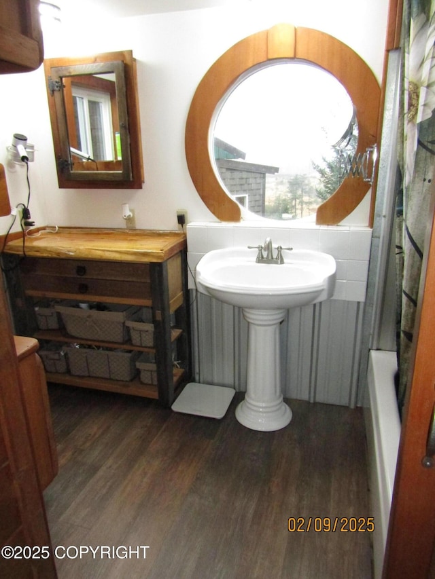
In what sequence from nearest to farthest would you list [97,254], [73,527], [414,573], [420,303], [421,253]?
[420,303], [414,573], [421,253], [73,527], [97,254]

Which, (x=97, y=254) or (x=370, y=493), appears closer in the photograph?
(x=370, y=493)

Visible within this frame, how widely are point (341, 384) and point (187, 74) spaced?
190 centimetres

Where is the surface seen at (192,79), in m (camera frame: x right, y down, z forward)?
(-0.13, -1.11, 2.07)

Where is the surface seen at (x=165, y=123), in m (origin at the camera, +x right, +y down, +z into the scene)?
(-0.29, -0.92, 2.18)

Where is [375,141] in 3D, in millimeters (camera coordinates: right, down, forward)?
(759, -712, 1882)

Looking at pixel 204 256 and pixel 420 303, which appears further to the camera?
pixel 204 256

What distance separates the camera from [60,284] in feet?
7.16

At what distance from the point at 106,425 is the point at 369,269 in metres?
1.62

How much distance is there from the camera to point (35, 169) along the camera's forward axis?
2.46m

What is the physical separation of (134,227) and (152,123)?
24.0 inches

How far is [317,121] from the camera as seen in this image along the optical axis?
78.4 inches

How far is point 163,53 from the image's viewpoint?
81.6 inches

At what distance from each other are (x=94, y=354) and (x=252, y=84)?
5.66ft

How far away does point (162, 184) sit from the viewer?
2.28 metres

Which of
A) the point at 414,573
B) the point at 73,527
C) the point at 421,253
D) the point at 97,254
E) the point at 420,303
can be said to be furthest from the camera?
the point at 97,254

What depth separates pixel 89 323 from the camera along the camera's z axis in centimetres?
221

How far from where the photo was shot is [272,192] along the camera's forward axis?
215 centimetres

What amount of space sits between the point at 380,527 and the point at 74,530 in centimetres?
111

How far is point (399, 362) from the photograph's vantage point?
150 cm

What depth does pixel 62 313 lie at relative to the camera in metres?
2.24

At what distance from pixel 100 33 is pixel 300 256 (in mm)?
1610

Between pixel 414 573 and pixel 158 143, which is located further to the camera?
pixel 158 143
